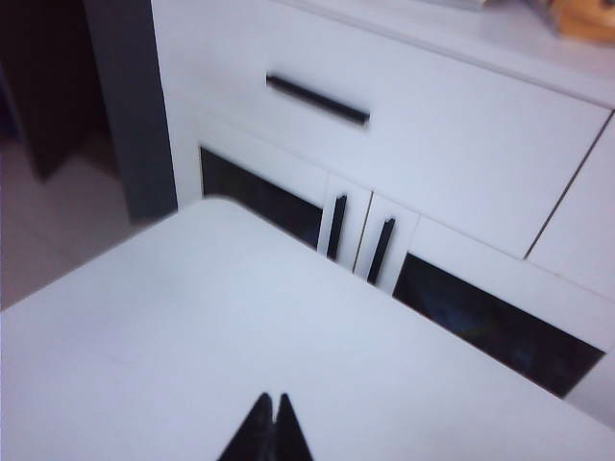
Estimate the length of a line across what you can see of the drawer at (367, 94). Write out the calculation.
Physical size ≈ 18.2 cm
Edges: (340, 172), (387, 38)
Size in the image = √((387 - 340)² + (172 - 38)²) = 142 px
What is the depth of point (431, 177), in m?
0.52
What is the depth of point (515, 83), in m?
0.42
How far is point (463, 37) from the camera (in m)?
0.41
